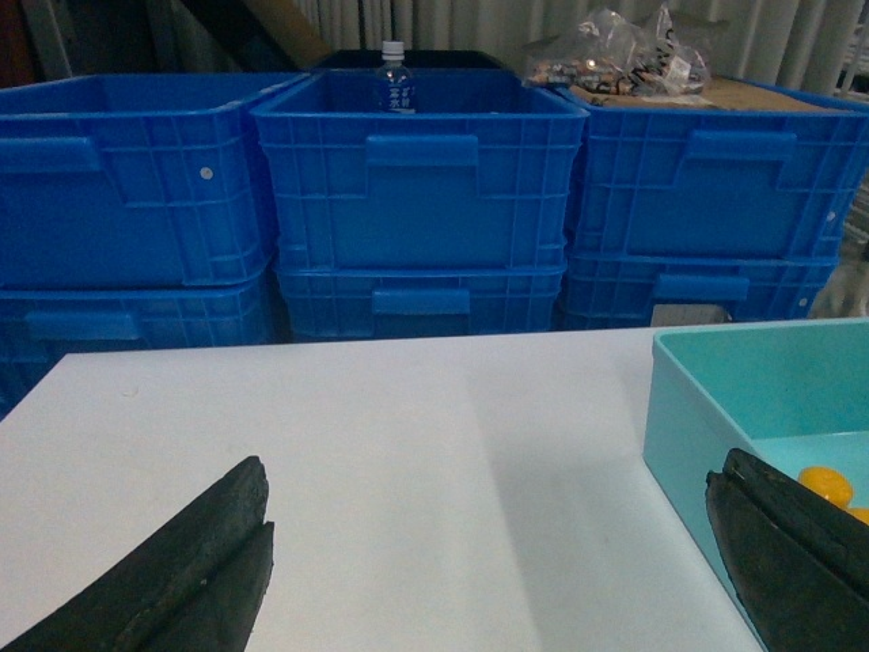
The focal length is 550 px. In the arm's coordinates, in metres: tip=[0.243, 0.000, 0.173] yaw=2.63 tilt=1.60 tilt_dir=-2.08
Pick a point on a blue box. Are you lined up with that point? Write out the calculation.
Blue box: at (675, 423)
Going straight down, the gripper lands: below the picture
Gap right in the picture ~ 0.137 m
Gap up in the picture ~ 0.199 m
Picture right, in the arm's axes = (cos(yaw), sin(yaw)) = (cos(2.63), sin(2.63)) = (-0.872, 0.490)
Picture up, in the arm's axes = (-sin(yaw), cos(yaw)) = (-0.490, -0.872)
Move = gap right * picture right + gap up * picture up = 0.137 * (-0.872, 0.490) + 0.199 * (-0.490, -0.872) = (-0.217, -0.106) m
Target = tip + move = (0.243, 0.000) + (-0.217, -0.106) = (0.026, -0.106) m
Distance to move = sqrt((-0.217)**2 + (-0.106)**2) = 0.242 m
Lined up (within 0.02 m)? 0.242 >= 0.02, so no
